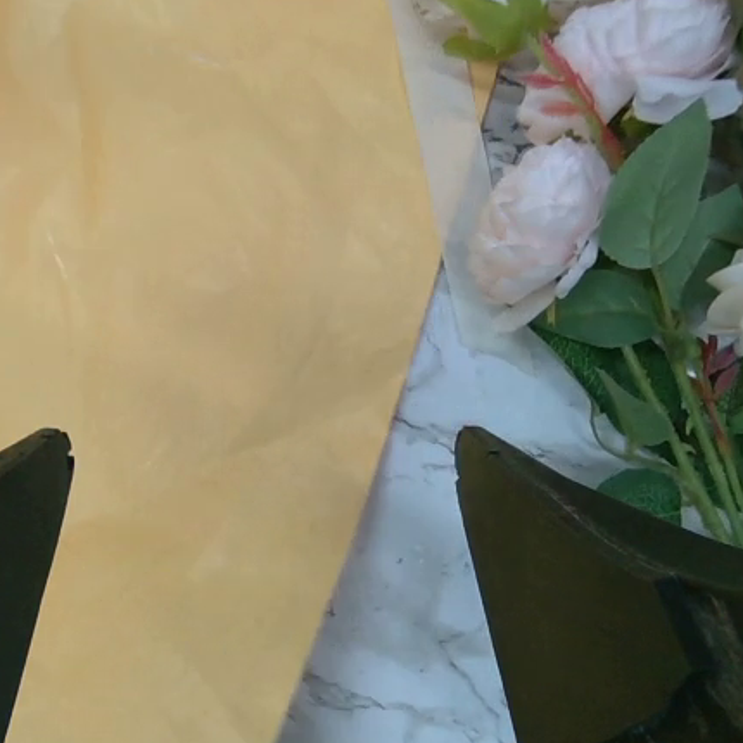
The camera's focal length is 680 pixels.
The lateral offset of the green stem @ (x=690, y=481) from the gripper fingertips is 6.0 in right.
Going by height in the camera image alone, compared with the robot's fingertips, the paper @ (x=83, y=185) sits higher.
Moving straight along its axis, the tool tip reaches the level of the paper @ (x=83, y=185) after 7.4 in.
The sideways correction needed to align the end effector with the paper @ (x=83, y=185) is 3.5 in left.
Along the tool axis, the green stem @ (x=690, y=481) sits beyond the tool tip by 1.5 in.
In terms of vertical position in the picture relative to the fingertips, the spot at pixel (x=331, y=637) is further down.
